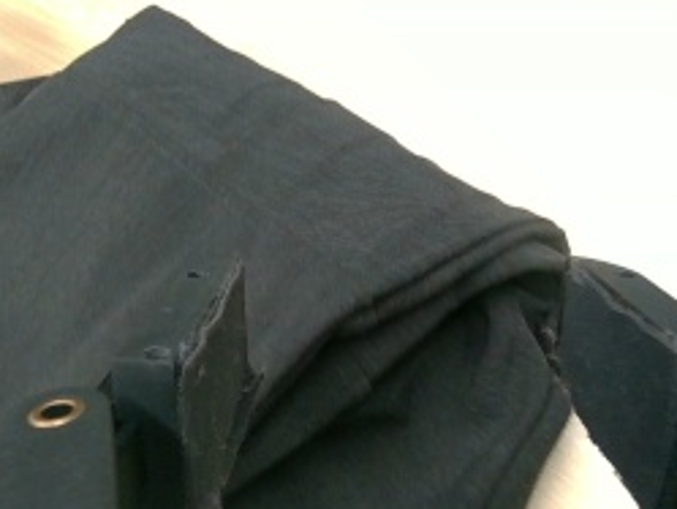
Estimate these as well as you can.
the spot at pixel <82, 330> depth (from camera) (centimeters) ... 20.0
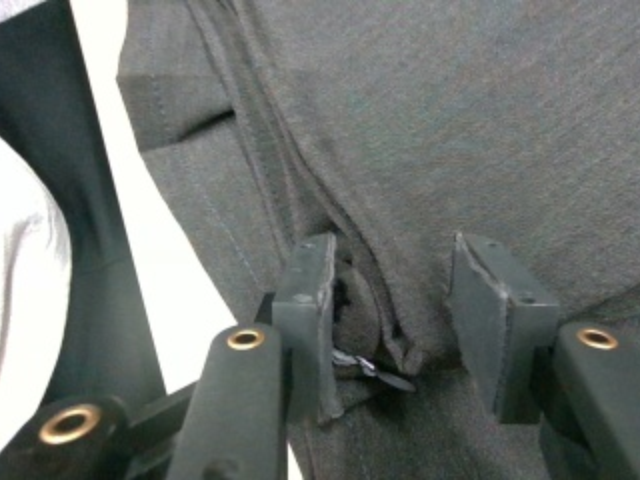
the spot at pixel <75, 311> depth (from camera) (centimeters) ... 21.2
